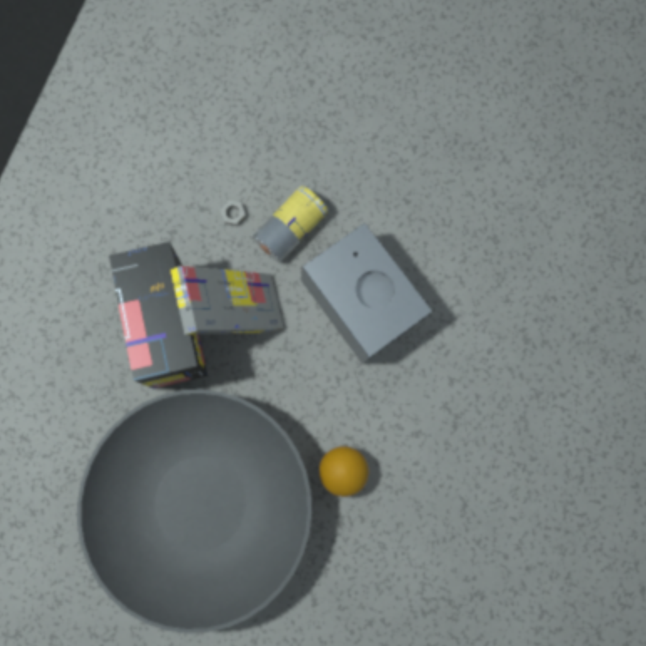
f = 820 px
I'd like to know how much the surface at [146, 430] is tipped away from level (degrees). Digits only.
51
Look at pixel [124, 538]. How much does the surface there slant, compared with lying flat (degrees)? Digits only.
42
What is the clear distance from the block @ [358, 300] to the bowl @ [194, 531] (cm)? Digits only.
8.7
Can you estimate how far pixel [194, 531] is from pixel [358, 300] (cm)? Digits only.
23.0
